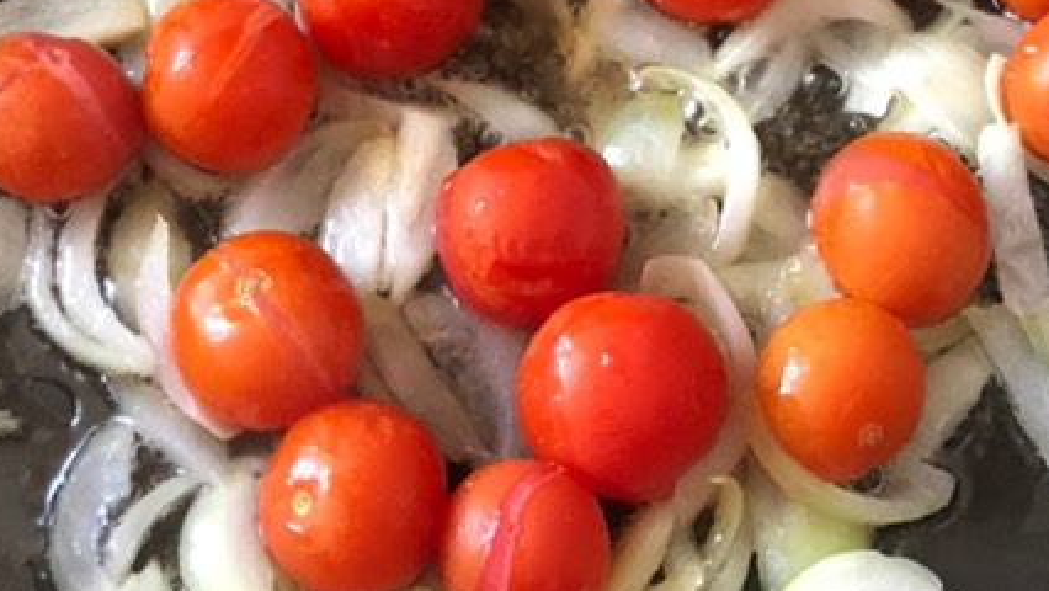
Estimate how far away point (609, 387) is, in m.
0.332
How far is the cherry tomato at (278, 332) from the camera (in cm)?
33.6
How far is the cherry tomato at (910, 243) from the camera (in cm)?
34.8
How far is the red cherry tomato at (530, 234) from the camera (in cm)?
34.5
